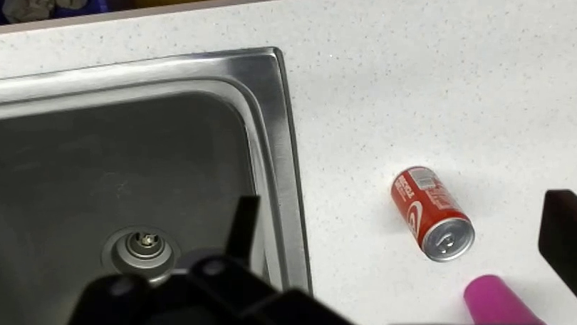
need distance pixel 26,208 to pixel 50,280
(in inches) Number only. 5.0
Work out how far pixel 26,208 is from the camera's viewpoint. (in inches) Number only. 27.1
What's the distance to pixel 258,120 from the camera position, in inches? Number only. 20.3
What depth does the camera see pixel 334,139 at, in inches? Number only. 21.8
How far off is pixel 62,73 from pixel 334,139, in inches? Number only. 10.6
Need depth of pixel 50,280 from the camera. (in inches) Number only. 29.7
